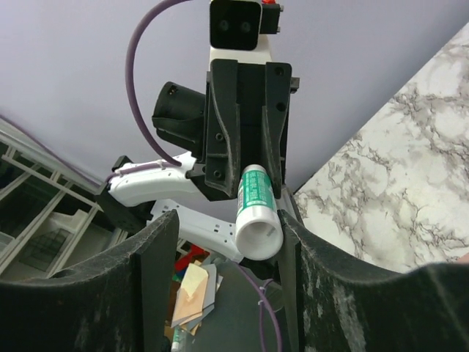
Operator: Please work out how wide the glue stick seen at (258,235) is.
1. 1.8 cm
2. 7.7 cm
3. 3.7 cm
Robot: 1
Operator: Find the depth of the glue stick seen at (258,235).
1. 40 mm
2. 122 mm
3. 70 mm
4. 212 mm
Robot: 2
